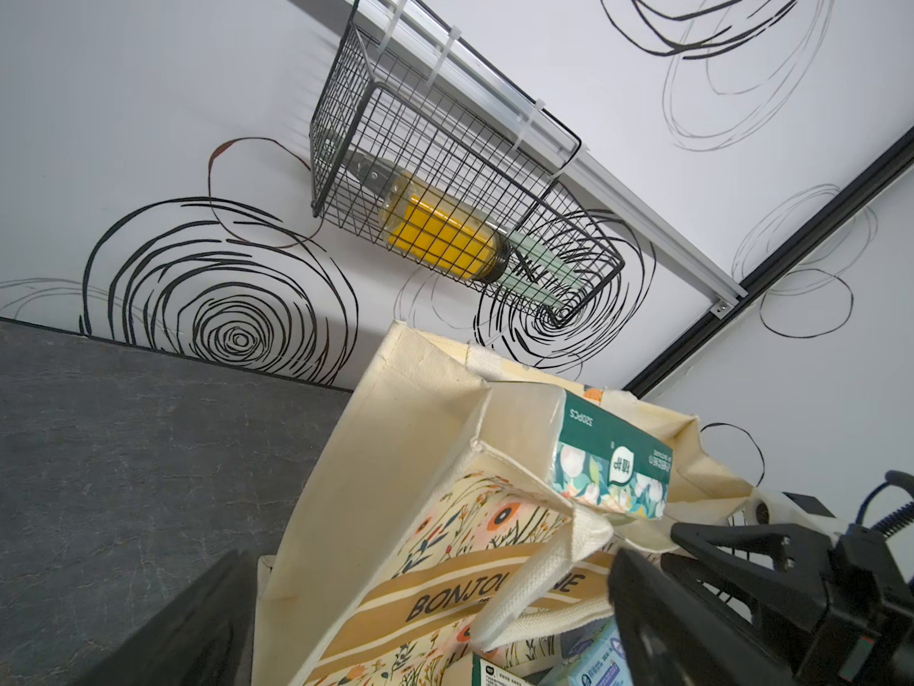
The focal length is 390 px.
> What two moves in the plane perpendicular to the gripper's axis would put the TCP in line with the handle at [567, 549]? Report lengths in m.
Shift 0.065 m right and 0.082 m down.
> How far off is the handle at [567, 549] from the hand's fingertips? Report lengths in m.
Distance is 0.123 m.
